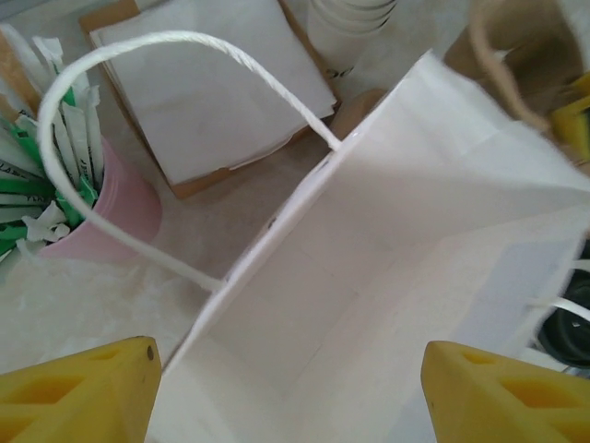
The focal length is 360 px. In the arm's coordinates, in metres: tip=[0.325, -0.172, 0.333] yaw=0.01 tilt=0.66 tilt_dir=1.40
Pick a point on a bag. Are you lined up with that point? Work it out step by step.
Bag: pixel (441, 221)
Where the gripper would land, going straight down: (251, 311)
Offset right in the image ≈ 0.148 m
Offset up in the image ≈ 0.077 m
Image right, in the arm's axes = (cos(yaw), sin(yaw)) = (cos(0.01), sin(0.01)) = (1.000, 0.010)
Image up, in the arm's axes = (-sin(yaw), cos(yaw)) = (-0.010, 1.000)
Move = offset right × image right + offset up × image up = 0.148 × (1.000, 0.010) + 0.077 × (-0.010, 1.000) = (0.147, 0.078) m
Target = tip + move = (0.325, -0.172) + (0.147, 0.078) = (0.472, -0.094) m
Length of the move = √(0.147² + 0.078²) = 0.166 m
Lined up (within 0.02 m)? 0.166 ≥ 0.02, so no
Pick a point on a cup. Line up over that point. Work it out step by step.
Cup: pixel (127, 202)
Where the gripper would land, going straight down: (251, 311)
Offset right in the image ≈ -0.110 m
Offset up in the image ≈ 0.093 m
Image right, in the arm's axes = (cos(yaw), sin(yaw)) = (cos(0.01), sin(0.01)) = (1.000, 0.010)
Image up, in the arm's axes = (-sin(yaw), cos(yaw)) = (-0.010, 1.000)
Move = offset right × image right + offset up × image up = -0.110 × (1.000, 0.010) + 0.093 × (-0.010, 1.000) = (-0.111, 0.092) m
Target = tip + move = (0.325, -0.172) + (-0.111, 0.092) = (0.214, -0.080) m
Length of the move = √((-0.111)² + 0.092²) = 0.144 m
Already lined up (within 0.02 m)? 0.144 ≥ 0.02, so no
